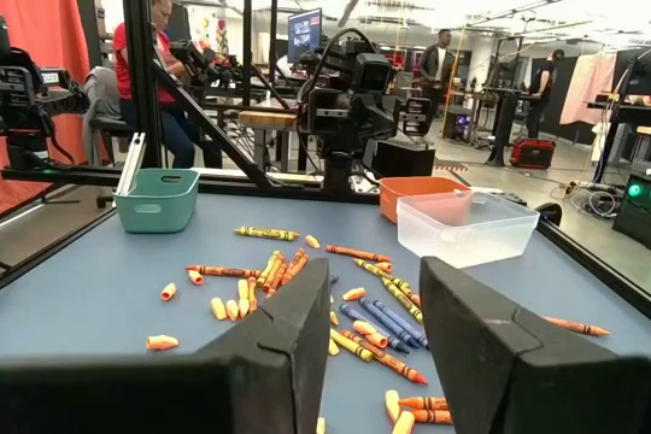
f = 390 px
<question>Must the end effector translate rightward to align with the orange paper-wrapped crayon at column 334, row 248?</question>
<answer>No.</answer>
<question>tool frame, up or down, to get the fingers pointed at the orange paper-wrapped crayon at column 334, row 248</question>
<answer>Down.</answer>
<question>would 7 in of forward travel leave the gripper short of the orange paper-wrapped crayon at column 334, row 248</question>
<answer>Yes.</answer>
